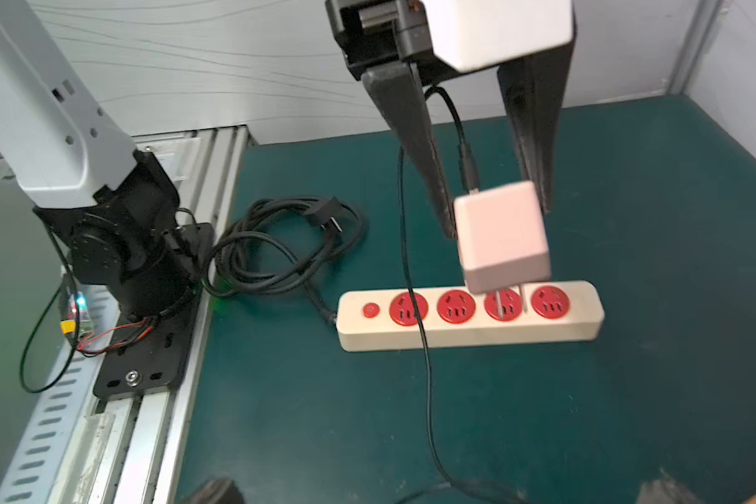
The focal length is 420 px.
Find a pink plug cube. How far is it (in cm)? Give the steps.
Pixel: (496, 250)
Edges: (458, 246), (543, 228)
Apparent size = sqrt((543 - 458)^2 + (246 - 228)^2) = 87 px
Physical size: about 3.7 cm
Distance = focal length * physical size / apparent size = 420 * 3.7 / 87 = 17.9 cm
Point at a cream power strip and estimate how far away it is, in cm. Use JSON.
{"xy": [558, 312], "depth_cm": 39.9}
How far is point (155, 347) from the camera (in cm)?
39.5
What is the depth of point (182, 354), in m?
0.393
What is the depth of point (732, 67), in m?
0.631
